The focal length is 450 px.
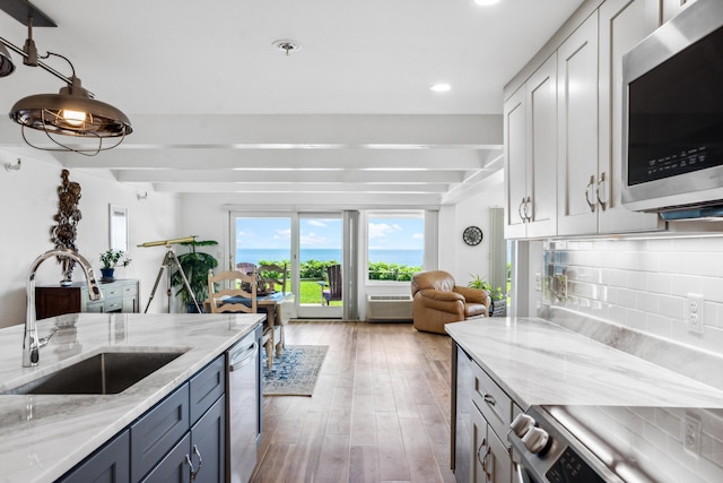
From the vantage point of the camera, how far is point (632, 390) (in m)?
1.41

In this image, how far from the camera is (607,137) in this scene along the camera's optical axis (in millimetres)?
1571

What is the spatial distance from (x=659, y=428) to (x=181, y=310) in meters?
7.67

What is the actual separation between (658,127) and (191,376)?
5.56ft

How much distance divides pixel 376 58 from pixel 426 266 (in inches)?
235

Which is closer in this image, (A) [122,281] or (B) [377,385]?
(B) [377,385]

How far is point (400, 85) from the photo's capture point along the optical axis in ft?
9.08

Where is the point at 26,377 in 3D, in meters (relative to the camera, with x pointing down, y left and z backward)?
(0.45, 1.11, -1.48)

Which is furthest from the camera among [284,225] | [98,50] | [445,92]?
[284,225]

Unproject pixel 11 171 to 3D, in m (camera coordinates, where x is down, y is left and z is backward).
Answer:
(-0.65, 3.23, -4.14)

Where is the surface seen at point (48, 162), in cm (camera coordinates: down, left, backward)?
(-81, 321, -459)

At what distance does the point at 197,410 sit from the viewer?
1758 millimetres

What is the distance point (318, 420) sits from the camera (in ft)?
11.2

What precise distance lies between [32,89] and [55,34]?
96 centimetres

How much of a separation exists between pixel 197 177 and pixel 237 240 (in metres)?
2.14

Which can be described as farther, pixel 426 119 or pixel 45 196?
pixel 45 196

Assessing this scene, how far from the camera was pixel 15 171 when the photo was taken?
418 centimetres

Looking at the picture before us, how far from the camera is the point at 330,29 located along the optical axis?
206cm

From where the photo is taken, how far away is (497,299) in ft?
26.2

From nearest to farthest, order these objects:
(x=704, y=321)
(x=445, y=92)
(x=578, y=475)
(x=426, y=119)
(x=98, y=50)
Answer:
(x=578, y=475) → (x=704, y=321) → (x=98, y=50) → (x=445, y=92) → (x=426, y=119)

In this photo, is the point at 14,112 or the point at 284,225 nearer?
the point at 14,112

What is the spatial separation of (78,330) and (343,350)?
3.75m

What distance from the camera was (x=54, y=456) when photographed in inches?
37.0
